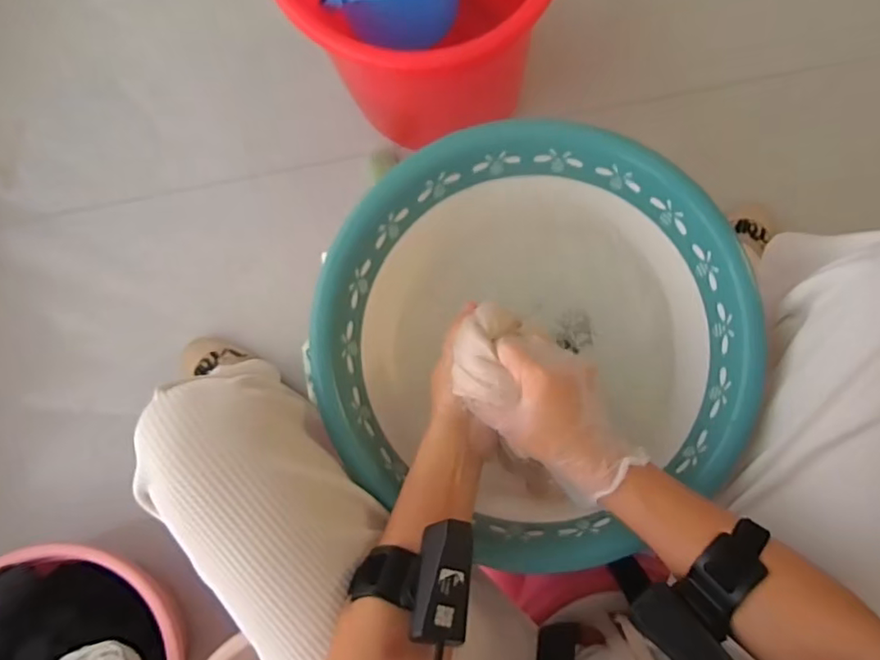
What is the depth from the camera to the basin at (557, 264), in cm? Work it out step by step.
Edge pixels: (303, 345), (767, 345)
Actual size across the line of sight ≈ 43.7 cm
Size in pixels = 767 - 303 = 464 px
Focal length ≈ 600 px
Depth = focal length * actual size / size in pixels = 600 * 43.7 / 464 = 56.5 cm
